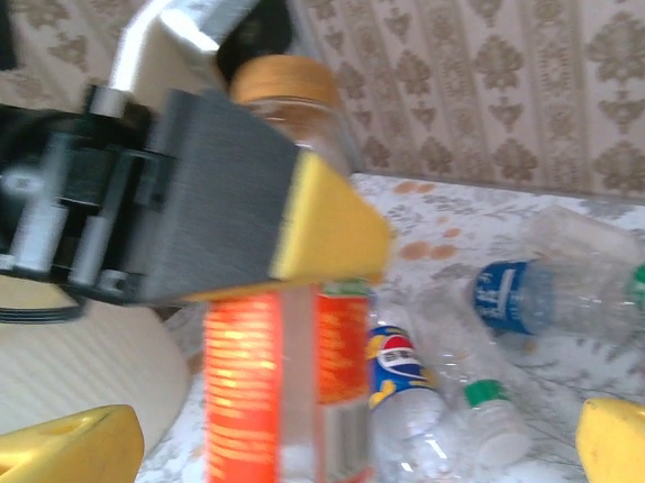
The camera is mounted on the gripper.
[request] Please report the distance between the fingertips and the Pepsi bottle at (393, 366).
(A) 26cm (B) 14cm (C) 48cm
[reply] (A) 26cm
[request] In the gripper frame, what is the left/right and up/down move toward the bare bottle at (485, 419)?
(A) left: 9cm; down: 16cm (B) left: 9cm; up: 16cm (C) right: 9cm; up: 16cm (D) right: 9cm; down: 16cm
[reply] (D) right: 9cm; down: 16cm
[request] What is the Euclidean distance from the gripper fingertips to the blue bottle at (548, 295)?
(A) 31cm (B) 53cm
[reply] (A) 31cm
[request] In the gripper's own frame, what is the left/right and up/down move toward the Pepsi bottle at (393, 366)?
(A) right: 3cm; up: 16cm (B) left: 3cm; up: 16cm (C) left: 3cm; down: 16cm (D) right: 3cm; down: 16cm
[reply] (D) right: 3cm; down: 16cm
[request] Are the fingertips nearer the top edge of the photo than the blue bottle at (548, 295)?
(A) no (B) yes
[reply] (A) no
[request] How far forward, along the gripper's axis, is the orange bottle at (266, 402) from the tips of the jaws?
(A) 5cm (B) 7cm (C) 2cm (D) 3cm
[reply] (D) 3cm
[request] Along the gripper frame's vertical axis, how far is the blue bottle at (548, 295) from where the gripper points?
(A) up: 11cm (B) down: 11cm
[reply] (B) down: 11cm
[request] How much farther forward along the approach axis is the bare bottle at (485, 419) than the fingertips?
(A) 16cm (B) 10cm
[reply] (A) 16cm
